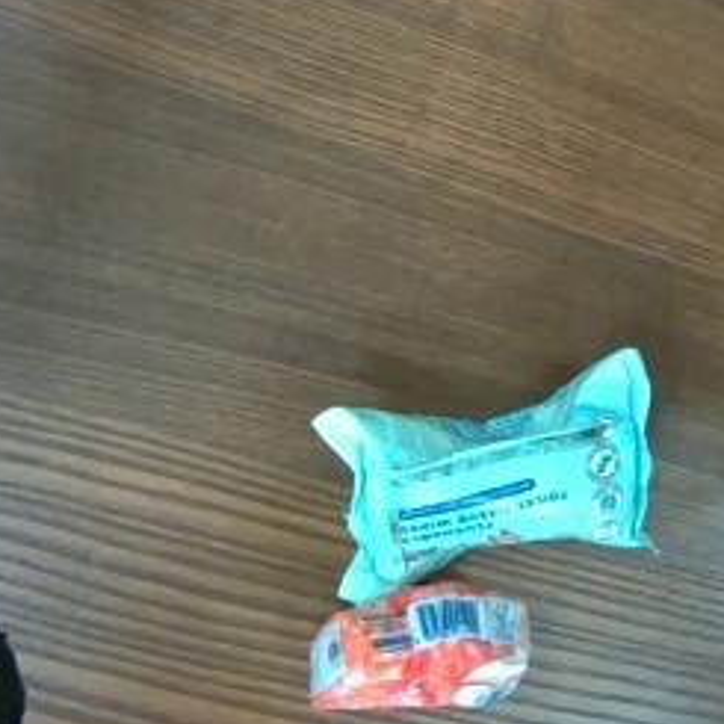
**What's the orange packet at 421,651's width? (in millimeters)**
around 41 mm

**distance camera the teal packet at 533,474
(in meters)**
around 0.336 m

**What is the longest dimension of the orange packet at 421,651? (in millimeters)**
around 74 mm

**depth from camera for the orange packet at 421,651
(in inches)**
around 12.9 in

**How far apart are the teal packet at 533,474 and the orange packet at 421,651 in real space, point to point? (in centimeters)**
around 7.2 cm

